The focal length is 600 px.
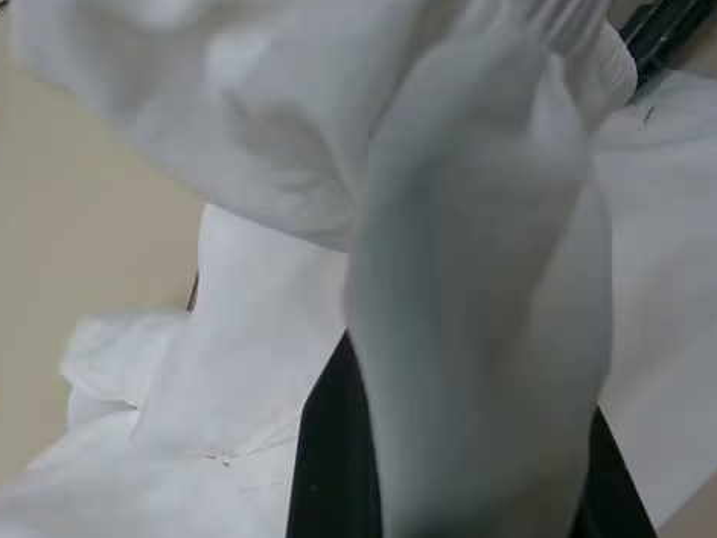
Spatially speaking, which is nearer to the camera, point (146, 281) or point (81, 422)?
point (81, 422)

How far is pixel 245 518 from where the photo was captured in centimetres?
21.5

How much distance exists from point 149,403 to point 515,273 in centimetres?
19.0

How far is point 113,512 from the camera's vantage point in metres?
0.227

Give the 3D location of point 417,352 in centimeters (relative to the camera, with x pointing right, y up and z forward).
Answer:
(0.7, -1.0, 7.5)

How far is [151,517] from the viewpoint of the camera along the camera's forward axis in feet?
0.732

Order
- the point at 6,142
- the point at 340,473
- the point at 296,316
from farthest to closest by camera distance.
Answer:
the point at 6,142 → the point at 296,316 → the point at 340,473

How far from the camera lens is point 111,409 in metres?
0.253

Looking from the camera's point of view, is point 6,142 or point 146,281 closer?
point 146,281

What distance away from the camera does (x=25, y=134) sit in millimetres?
445

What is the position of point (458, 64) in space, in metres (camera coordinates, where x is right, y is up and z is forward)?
(0.014, 0.028, 0.080)

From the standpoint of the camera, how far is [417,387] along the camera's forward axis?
7.3 centimetres

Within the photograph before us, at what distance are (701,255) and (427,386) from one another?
7.07 inches

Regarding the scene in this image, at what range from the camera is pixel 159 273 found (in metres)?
0.321

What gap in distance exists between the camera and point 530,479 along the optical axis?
0.232ft

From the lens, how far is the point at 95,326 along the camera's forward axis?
0.282 meters

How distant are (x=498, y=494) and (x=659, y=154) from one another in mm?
202

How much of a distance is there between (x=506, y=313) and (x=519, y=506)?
2.4 cm

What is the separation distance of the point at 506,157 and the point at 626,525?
47 millimetres

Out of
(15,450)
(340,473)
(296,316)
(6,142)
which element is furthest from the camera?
(6,142)

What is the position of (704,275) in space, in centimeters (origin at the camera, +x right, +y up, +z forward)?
(12.2, -0.2, 20.9)
